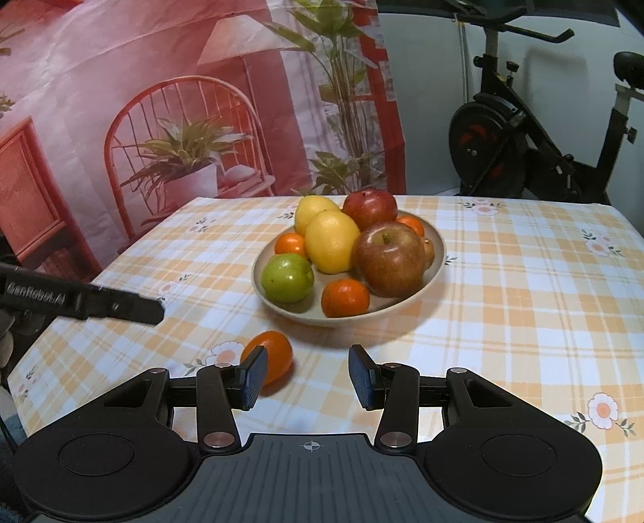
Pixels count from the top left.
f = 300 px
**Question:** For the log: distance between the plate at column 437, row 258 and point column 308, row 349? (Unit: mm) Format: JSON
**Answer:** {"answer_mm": 145}

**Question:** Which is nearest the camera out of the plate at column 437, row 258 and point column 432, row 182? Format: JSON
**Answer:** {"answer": "plate at column 437, row 258"}

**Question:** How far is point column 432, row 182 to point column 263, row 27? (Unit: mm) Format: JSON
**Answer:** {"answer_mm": 1154}

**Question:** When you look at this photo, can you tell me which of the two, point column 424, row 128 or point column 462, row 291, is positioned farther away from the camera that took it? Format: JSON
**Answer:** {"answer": "point column 424, row 128"}

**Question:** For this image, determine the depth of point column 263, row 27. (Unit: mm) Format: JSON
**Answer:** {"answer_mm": 565}

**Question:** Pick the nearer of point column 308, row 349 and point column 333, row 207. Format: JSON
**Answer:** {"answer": "point column 308, row 349"}

